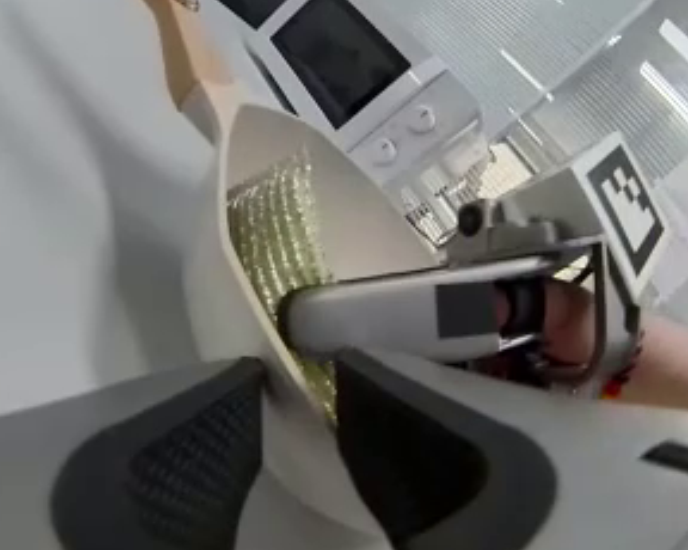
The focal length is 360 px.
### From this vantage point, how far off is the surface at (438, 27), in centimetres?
Around 140.3 centimetres.

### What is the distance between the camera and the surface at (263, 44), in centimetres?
Around 60.1 centimetres.

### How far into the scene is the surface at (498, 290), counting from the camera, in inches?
Around 5.7 inches.

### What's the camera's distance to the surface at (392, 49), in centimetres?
Around 50.5 centimetres.

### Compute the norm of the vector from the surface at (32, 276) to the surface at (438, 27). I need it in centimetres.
Around 180.6 centimetres.

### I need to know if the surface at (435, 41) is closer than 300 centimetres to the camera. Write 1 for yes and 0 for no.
1

